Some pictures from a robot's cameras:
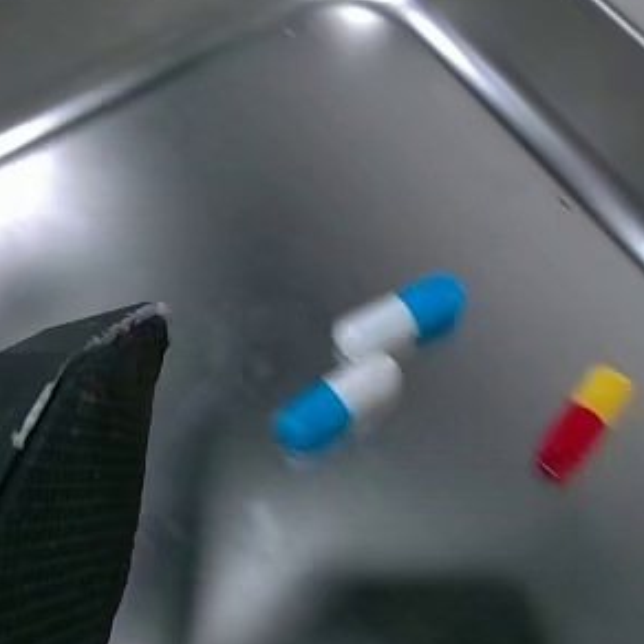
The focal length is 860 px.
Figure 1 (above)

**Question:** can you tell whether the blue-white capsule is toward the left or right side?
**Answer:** right

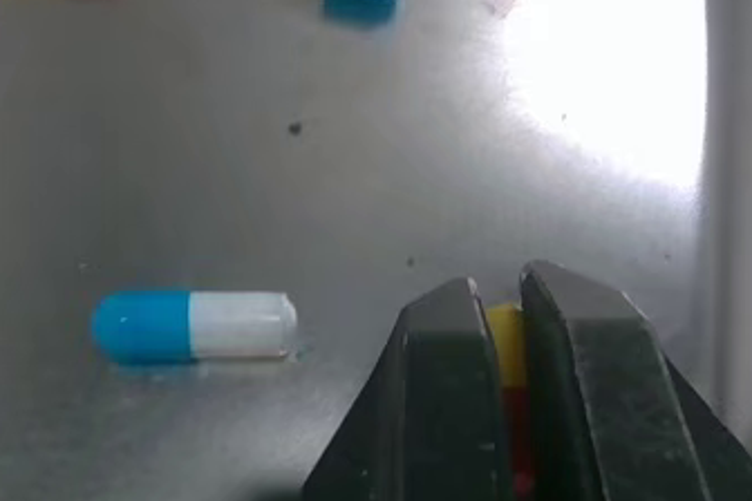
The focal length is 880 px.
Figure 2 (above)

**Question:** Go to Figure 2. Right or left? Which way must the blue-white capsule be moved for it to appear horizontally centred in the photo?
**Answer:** right

